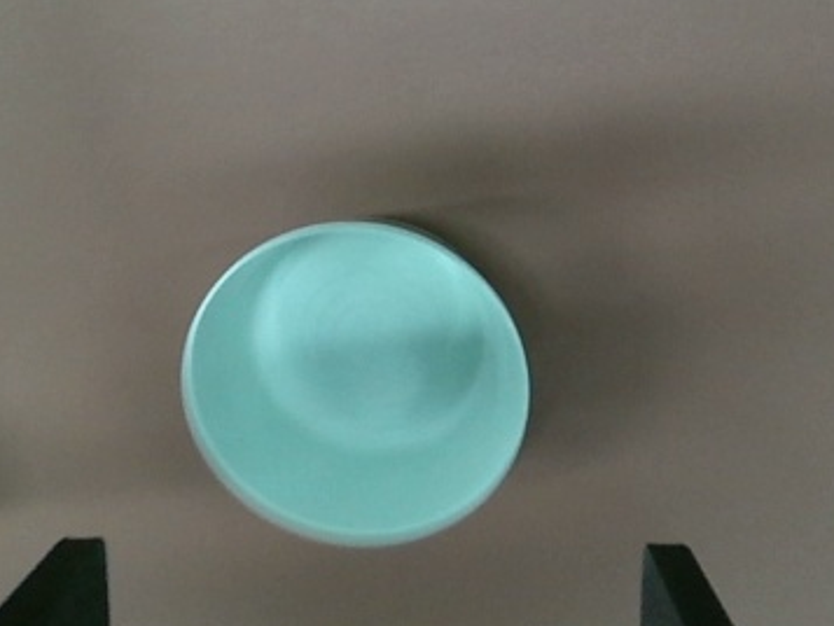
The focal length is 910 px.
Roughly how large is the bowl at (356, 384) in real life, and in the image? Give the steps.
Real span ≈ 12.4 cm
Opposite edges: (181, 384), (531, 384)
Apparent span = 531 - 181 = 350 px
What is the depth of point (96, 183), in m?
0.344
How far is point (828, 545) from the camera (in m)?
0.365
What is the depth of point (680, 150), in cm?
32.5
